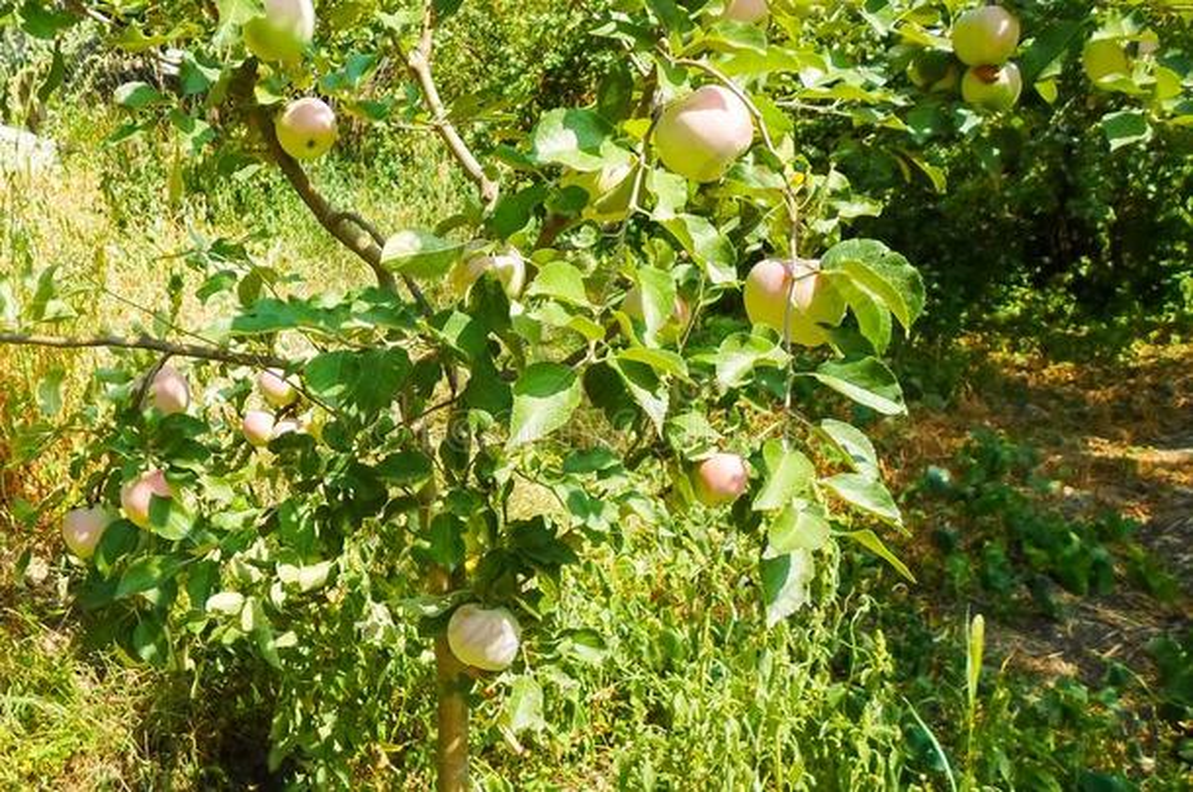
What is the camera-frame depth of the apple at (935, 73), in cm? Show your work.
Edges: (906, 71), (958, 71)
Physical size across the view ≈ 5.4 cm
Size in pixels = 958 − 906 = 52 px
Focal length ≈ 1170 px
Depth = focal length × physical size / size in pixels = 1170 × 5.4 / 52 = 121.5 cm
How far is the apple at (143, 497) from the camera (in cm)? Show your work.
Edges: (162, 471), (126, 518)
Physical size across the view ≈ 6.0 cm
Size in pixels = √((162 − 126)² + (518 − 471)²) = 59 px
Depth = focal length × physical size / size in pixels = 1170 × 6.0 / 59 = 119.0 cm
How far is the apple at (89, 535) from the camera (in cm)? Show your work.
Edges: (100, 505), (73, 554)
Physical size across the view ≈ 6.0 cm
Size in pixels = √((100 − 73)² + (554 − 505)²) = 56 px
Depth = focal length × physical size / size in pixels = 1170 × 6.0 / 56 = 125.4 cm
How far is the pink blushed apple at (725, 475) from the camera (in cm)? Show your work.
Edges: (695, 479), (749, 479)
Physical size across the view ≈ 4.7 cm
Size in pixels = 749 − 695 = 54 px
Depth = focal length × physical size / size in pixels = 1170 × 4.7 / 54 = 101.8 cm
